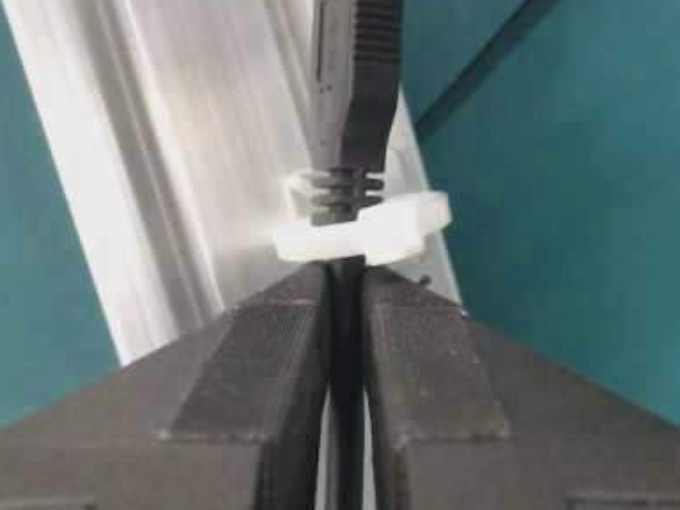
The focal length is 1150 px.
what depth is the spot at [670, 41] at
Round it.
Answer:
approximately 9 inches
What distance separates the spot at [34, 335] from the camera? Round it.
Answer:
approximately 9 inches
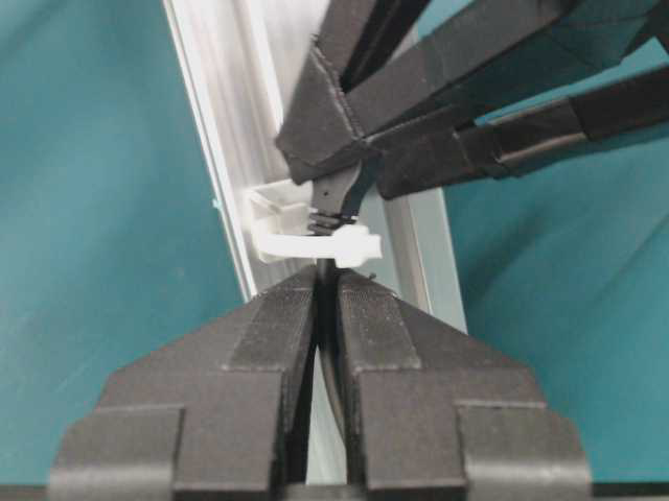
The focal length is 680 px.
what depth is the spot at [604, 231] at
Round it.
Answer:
approximately 10 inches
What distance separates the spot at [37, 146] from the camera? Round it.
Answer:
approximately 7 inches
